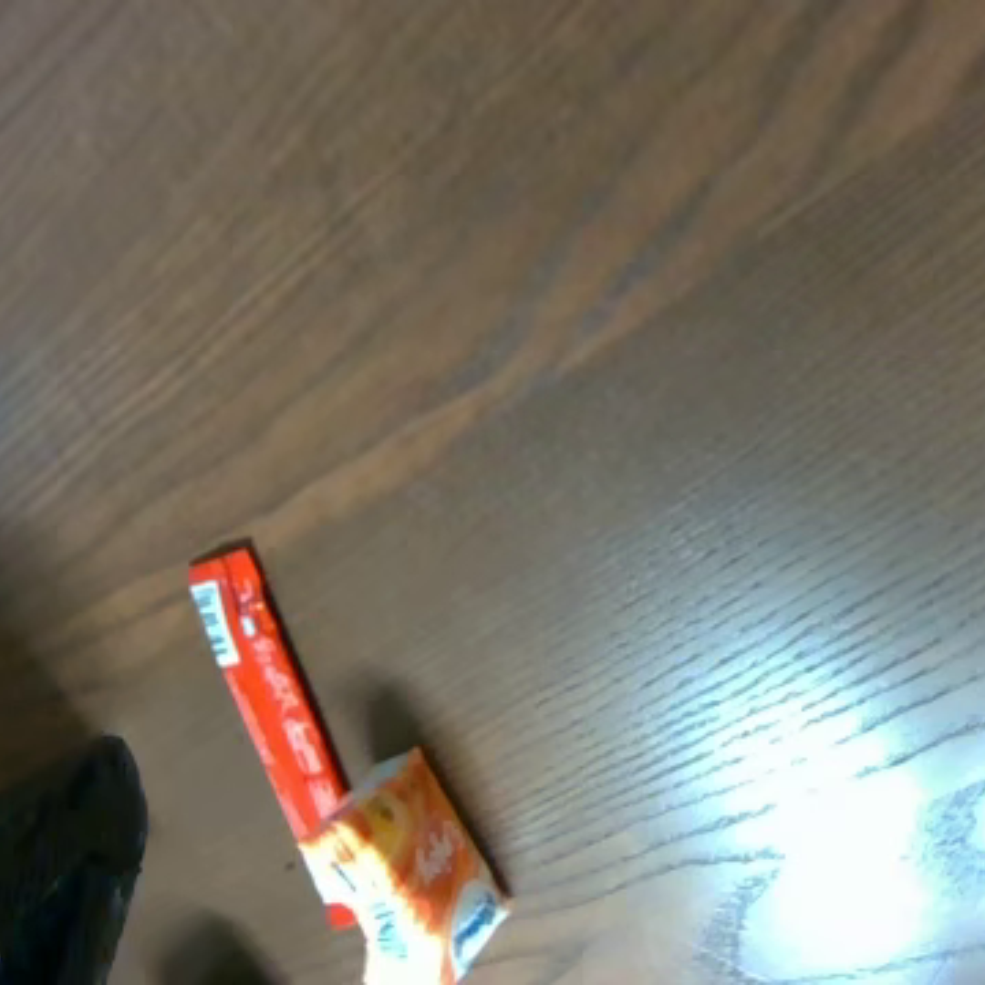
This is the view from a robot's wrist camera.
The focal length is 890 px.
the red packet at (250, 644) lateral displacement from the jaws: left: 12 cm
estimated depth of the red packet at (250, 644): 34 cm
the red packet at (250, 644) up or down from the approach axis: down
